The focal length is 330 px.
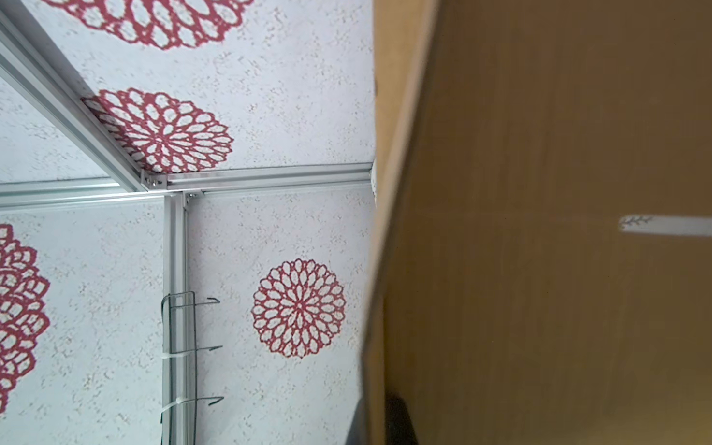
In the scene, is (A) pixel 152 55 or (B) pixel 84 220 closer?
(A) pixel 152 55

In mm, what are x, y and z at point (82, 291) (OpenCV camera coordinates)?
(-447, 108, 571)

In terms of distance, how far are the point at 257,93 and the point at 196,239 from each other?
29.3 cm

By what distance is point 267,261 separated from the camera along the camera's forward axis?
634 millimetres

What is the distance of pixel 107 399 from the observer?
0.529 m

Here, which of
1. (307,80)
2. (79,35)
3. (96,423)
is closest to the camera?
(79,35)

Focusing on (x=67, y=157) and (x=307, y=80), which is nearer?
(x=307, y=80)

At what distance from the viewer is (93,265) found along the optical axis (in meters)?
0.585

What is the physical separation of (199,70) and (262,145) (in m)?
0.169

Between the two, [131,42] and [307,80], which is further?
[307,80]

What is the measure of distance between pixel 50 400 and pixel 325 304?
42.7cm

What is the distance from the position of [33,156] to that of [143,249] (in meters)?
0.188

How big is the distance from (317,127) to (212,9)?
0.226 metres

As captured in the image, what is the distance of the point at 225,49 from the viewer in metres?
0.408

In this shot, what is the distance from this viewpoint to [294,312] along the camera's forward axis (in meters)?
0.611

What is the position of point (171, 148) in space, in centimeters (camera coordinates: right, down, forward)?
(-29.8, -11.2, 56.1)

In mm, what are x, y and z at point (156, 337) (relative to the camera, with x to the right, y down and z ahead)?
(-328, 179, 563)

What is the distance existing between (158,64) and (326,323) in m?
0.444

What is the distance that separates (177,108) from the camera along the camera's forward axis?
483 mm

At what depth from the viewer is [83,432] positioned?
0.514m

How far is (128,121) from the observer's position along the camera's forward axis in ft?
1.620

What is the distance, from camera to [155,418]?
0.527 m

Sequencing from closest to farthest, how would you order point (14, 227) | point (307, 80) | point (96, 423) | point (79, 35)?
point (79, 35) < point (307, 80) < point (96, 423) < point (14, 227)
